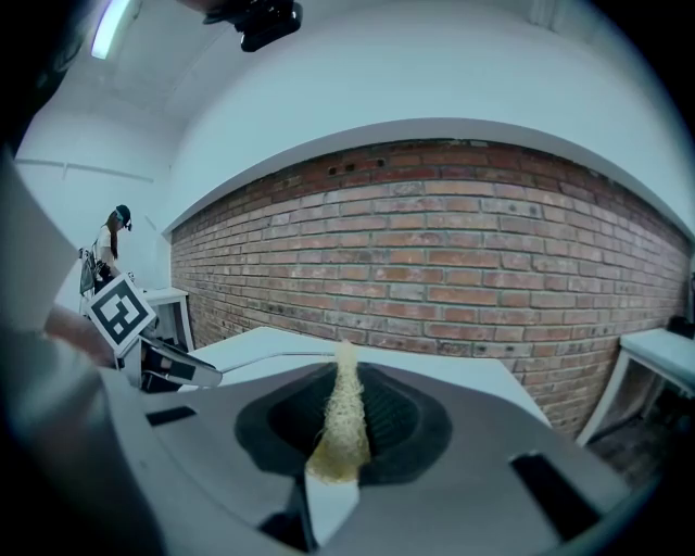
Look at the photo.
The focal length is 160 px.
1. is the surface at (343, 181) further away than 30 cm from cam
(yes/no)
Yes
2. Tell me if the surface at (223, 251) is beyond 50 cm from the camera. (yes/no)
Yes
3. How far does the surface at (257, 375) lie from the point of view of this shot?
Approx. 30.4 cm
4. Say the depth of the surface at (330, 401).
Approx. 9.3 cm
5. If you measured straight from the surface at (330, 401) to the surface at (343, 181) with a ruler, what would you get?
Approx. 66.1 cm
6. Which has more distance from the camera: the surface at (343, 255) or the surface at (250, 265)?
The surface at (250, 265)
